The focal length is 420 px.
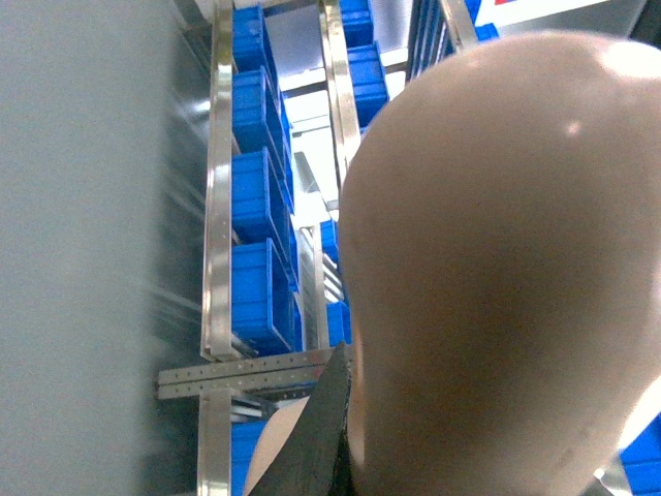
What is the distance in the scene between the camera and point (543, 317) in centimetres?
5.2

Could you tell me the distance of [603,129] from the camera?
5.1cm

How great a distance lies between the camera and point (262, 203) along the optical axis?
5.521 ft

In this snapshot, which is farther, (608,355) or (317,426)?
(317,426)

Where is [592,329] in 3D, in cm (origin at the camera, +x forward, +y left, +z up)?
(5.2, -3.2, -0.9)

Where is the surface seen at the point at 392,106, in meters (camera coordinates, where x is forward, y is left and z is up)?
(0.066, -0.008, 0.024)

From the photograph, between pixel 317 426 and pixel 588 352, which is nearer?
pixel 588 352

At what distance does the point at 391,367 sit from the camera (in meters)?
0.063

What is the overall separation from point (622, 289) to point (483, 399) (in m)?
0.023

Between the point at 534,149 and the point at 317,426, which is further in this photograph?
the point at 317,426

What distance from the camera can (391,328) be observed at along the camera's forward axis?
0.062 meters

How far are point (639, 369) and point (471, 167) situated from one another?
0.113ft

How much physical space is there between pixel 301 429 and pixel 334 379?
0.046ft

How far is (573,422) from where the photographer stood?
0.183 ft

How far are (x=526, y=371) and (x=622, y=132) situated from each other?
32 mm

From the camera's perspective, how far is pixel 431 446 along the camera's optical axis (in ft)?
0.202

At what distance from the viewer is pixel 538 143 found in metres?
0.052

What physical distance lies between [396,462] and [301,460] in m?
0.015

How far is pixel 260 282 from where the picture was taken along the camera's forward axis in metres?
1.542

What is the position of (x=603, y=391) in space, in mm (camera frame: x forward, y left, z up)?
(54, -35, -18)
